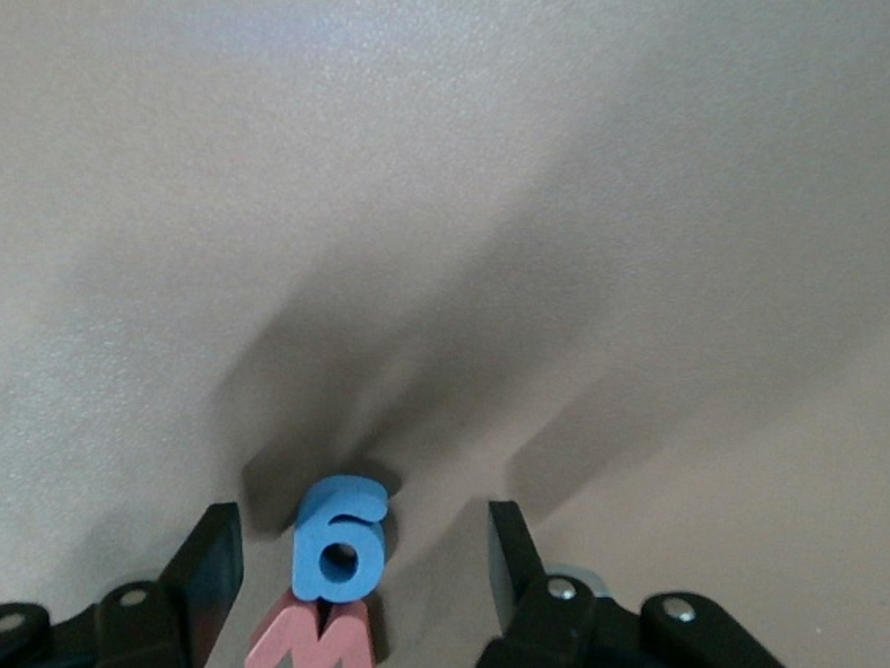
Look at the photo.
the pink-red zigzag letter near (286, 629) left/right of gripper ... left
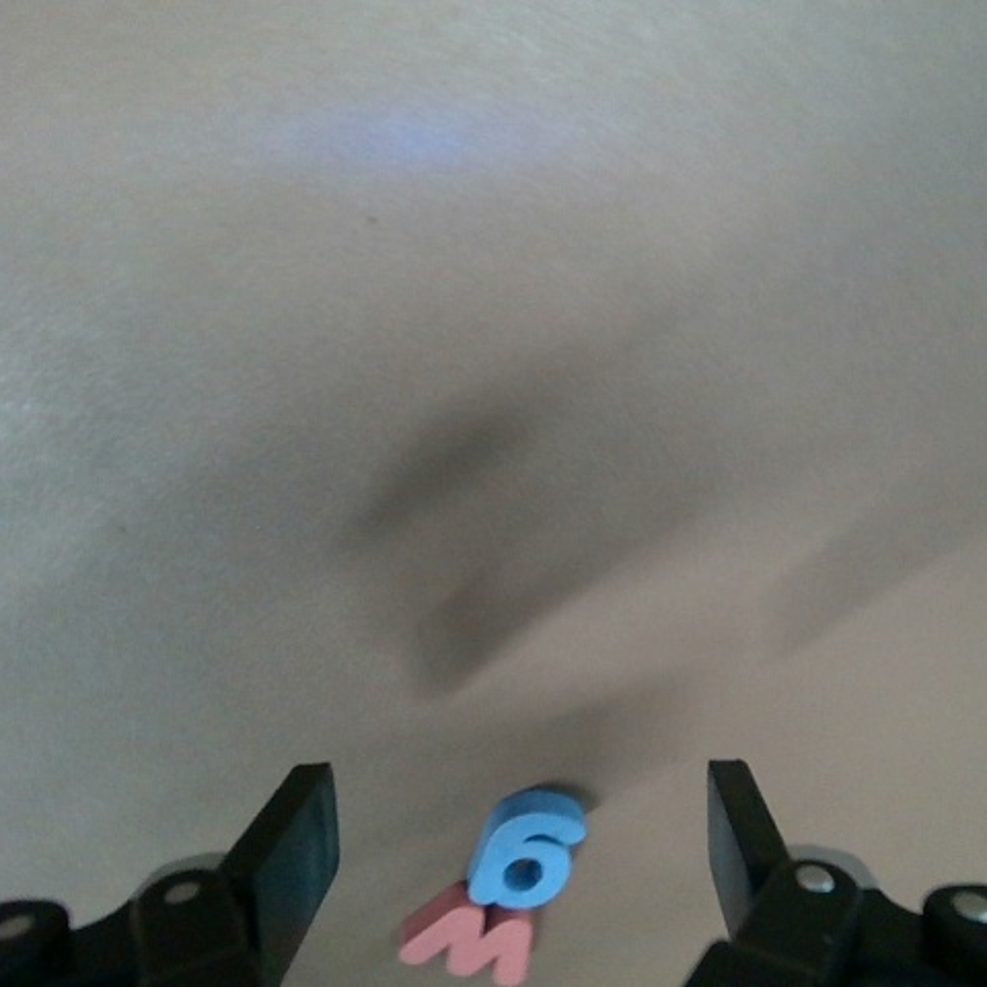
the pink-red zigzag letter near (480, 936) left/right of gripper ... left
